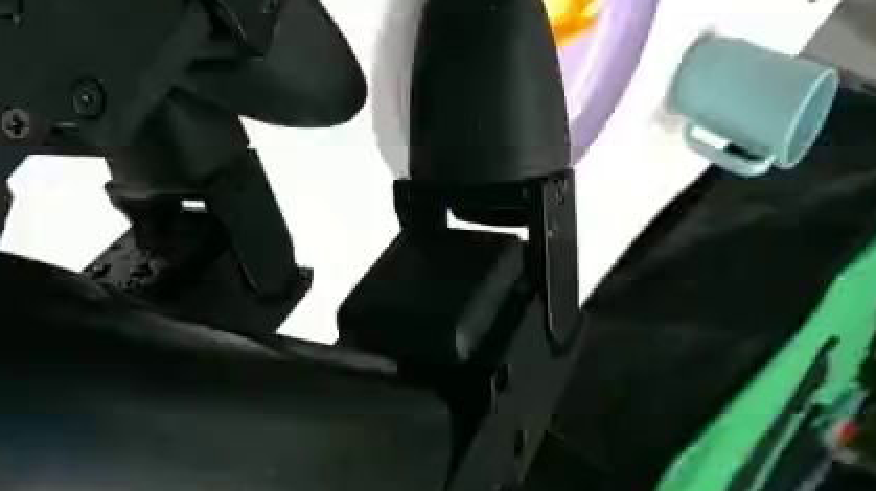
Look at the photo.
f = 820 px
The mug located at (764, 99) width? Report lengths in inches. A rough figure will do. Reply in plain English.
I'd say 4 in.
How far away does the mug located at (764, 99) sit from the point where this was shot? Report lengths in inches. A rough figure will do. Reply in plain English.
It's roughly 22 in from the lens.
